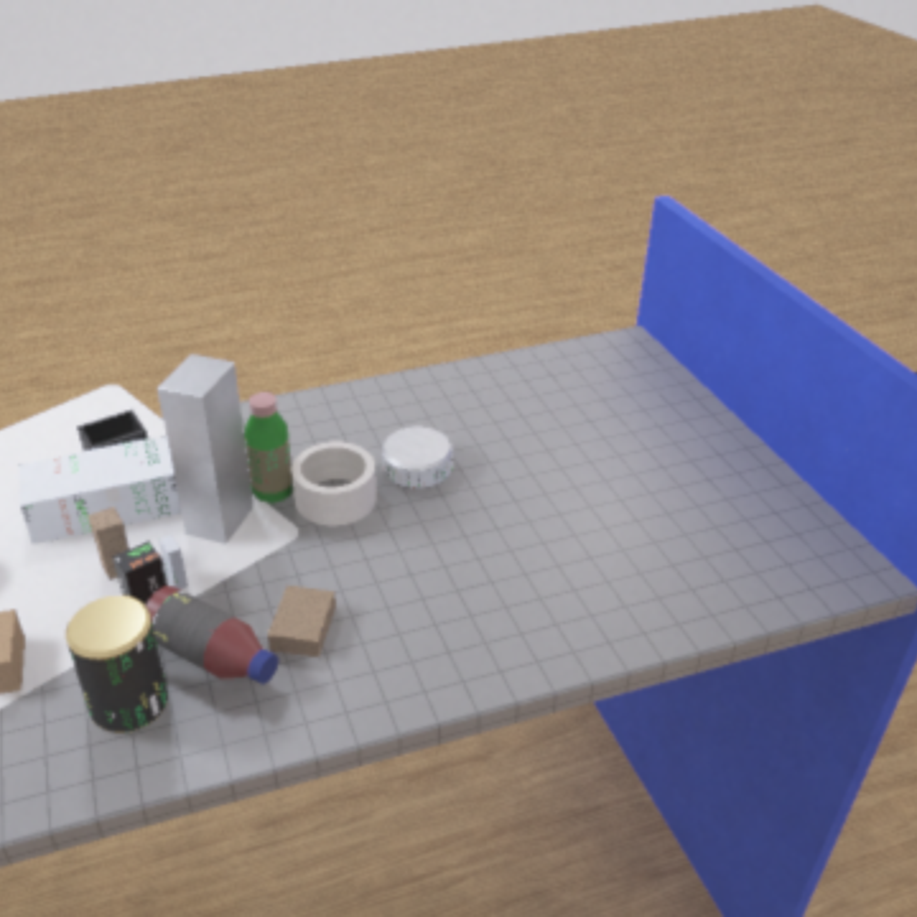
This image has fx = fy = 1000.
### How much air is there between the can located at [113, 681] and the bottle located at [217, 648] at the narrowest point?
0.020 meters

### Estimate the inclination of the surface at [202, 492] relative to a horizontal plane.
90°

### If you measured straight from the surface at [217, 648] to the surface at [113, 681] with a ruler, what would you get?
0.102 meters

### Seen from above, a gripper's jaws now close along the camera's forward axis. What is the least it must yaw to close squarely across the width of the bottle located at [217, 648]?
30°

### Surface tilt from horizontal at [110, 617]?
0°

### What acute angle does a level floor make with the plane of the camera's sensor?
53°

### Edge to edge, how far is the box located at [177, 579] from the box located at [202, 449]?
0.057 meters

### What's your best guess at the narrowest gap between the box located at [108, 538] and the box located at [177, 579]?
0.038 meters

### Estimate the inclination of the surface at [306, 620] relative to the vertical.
89°

